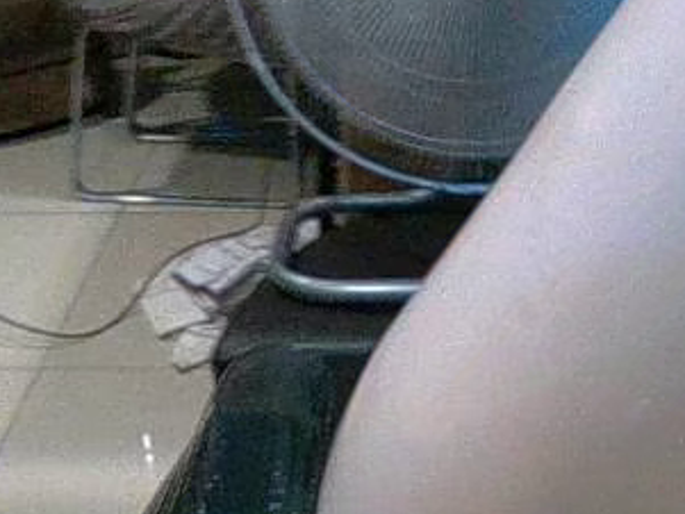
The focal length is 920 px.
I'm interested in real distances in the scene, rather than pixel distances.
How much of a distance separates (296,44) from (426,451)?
2.392ft

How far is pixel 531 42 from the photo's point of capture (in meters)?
0.728

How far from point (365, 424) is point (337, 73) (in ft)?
2.342

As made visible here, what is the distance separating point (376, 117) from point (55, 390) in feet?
1.949

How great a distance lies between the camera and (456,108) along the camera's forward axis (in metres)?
0.743

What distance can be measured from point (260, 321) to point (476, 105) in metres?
0.247

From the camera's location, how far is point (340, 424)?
7.0cm

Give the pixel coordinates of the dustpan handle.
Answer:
(633, 287)

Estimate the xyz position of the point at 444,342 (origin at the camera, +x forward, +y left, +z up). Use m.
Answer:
(0.059, -0.007, -0.006)

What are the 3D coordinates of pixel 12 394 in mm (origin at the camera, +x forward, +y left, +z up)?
(1117, 405, -169)

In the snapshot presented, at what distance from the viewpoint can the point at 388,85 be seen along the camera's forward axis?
751 mm

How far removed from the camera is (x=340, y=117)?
77.7 centimetres

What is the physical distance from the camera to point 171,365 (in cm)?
116.6

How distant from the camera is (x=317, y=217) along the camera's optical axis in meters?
0.929

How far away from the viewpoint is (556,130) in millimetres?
61
